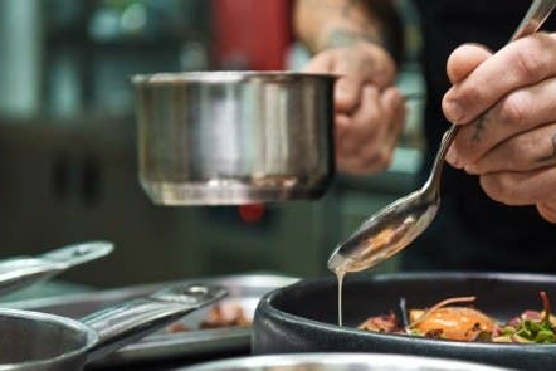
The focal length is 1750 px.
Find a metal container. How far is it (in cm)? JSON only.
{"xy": [235, 137], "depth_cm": 115.9}
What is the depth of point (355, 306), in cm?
103.4
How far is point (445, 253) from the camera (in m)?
1.465
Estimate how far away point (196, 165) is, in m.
1.158
